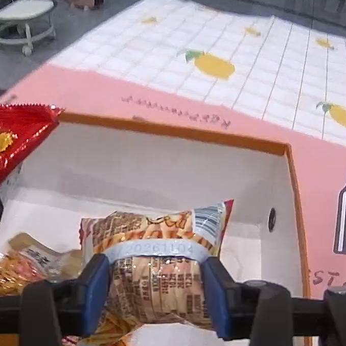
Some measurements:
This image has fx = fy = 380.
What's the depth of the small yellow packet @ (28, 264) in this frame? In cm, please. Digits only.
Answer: 32.5
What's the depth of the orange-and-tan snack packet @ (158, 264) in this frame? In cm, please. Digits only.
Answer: 13.6
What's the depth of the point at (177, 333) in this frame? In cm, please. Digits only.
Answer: 31.1
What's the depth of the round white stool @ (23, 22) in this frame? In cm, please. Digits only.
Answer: 142.3
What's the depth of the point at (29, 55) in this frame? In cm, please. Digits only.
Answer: 150.1
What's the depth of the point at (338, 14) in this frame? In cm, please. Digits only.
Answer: 245.1
